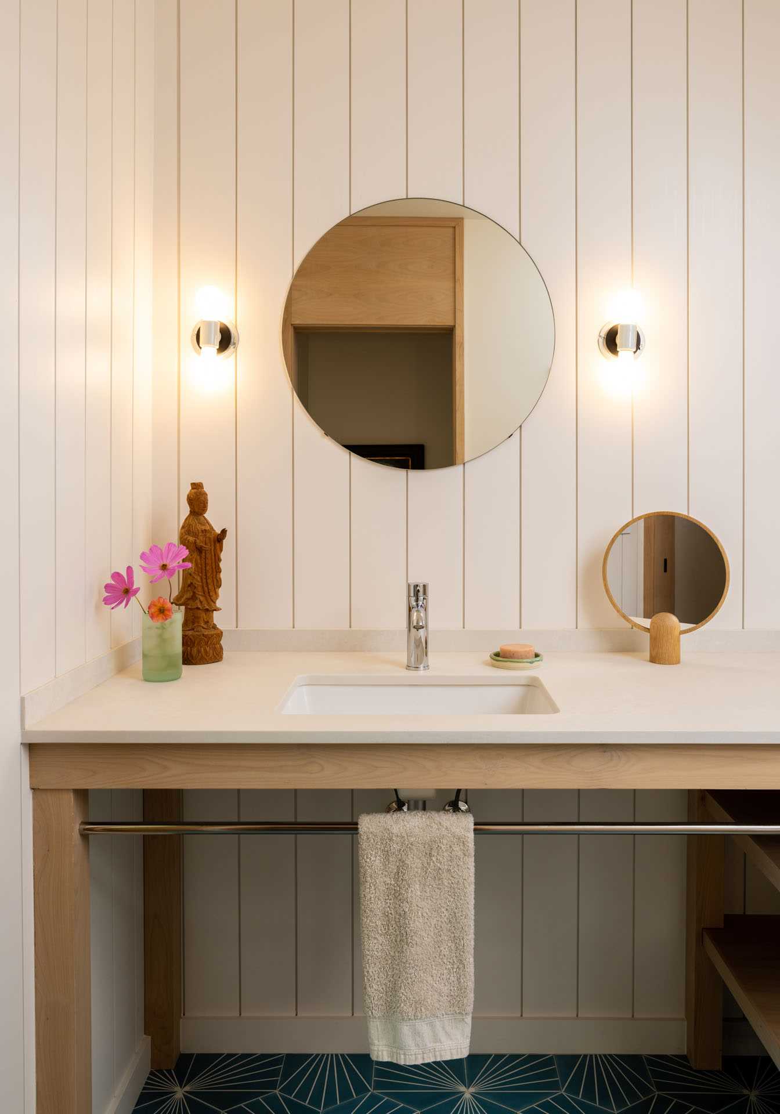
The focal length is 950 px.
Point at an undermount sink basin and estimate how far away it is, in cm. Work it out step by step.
Pixel: (416, 697)
Opposite edges: (284, 697), (554, 702)
Apparent size = √((554 - 284)² + (702 - 697)²) = 270 px
Actual size ≈ 54.5 cm
Depth = focal length × actual size / apparent size = 950 × 54.5 / 270 = 191.8 cm
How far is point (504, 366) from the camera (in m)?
2.167
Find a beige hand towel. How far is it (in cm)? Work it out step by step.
Pixel: (417, 933)
Opposite edges: (415, 812), (419, 1062)
Apparent size = √((419 - 415)² + (1062 - 812)²) = 250 px
Actual size ≈ 41.4 cm
Depth = focal length × actual size / apparent size = 950 × 41.4 / 250 = 157.3 cm
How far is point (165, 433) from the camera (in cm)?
218.0
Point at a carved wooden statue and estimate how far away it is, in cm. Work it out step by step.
Pixel: (201, 582)
Opposite edges: (198, 484), (201, 664)
Apparent size = √((201 - 198)² + (664 - 484)²) = 180 px
Actual size ≈ 38.2 cm
Depth = focal length × actual size / apparent size = 950 × 38.2 / 180 = 201.6 cm
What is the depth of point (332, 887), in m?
2.153
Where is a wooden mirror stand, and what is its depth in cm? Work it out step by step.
Pixel: (667, 578)
Opposite edges: (663, 512), (670, 664)
Apparent size = √((670 - 663)² + (664 - 512)²) = 152 px
Actual size ≈ 34.4 cm
Depth = focal length × actual size / apparent size = 950 × 34.4 / 152 = 215.0 cm
